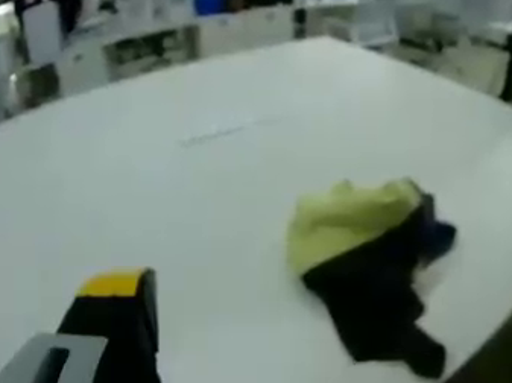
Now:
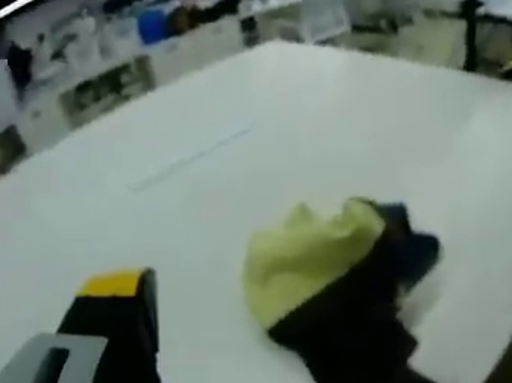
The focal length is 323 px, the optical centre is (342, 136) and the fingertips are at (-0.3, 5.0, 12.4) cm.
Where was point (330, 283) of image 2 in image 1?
[366, 242]
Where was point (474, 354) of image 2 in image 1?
[472, 327]
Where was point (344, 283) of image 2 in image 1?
[377, 243]
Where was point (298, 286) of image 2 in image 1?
[339, 239]
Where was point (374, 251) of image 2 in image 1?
[407, 221]
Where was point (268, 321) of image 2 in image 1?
[303, 267]
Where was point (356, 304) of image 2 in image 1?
[379, 267]
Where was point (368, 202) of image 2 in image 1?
[410, 182]
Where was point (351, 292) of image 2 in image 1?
[378, 255]
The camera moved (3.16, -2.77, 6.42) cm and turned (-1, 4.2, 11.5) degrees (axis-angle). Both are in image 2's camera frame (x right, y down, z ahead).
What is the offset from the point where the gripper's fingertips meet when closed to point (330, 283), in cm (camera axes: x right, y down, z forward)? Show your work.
In image 1: (366, 242)
Lens distortion: too large to triangulate
Estimated depth ≈ 25.1 cm
Right of the camera ≈ -1.0 cm
Down from the camera ≈ 12.4 cm
From the fingertips = (right, down, depth) - fingertips = (-1.0, 12.4, 25.1) - (-0.3, 5.0, 12.4) = (-0.7, 7.4, 12.7) cm
If I closed now, would that point be between the fingertips? no
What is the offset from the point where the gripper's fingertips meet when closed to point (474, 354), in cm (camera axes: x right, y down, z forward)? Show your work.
In image 1: (472, 327)
Lens distortion: too large to triangulate
Estimated depth ≈ 21.9 cm
Right of the camera ≈ 11.7 cm
Down from the camera ≈ 19.3 cm
From the fingertips = (right, down, depth) - fingertips = (11.7, 19.3, 21.9) - (-0.3, 5.0, 12.4) = (12.0, 14.3, 9.5) cm
If I closed now, would that point be between the fingertips? no
